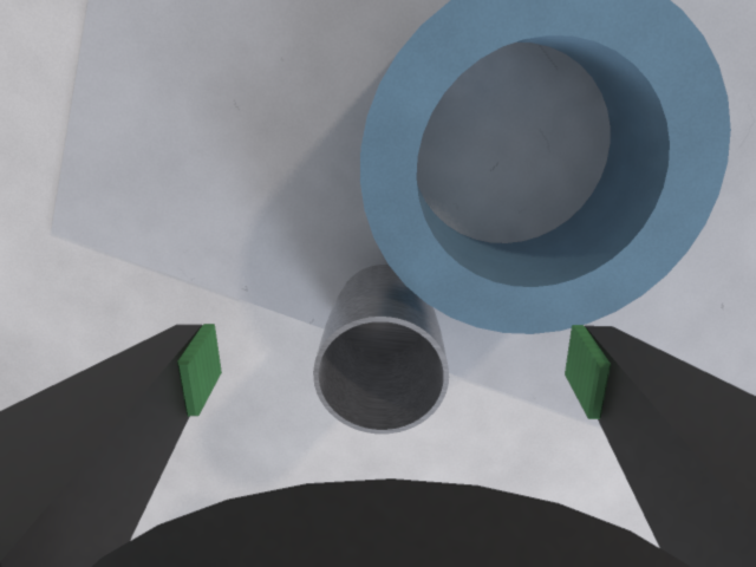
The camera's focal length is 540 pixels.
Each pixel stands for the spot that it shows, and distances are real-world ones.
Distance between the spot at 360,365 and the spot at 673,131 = 14 centimeters
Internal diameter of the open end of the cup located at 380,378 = 4 centimeters
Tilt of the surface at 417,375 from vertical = 2°
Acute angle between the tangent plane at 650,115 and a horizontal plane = 90°
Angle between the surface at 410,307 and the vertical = 1°
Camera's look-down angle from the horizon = 68°
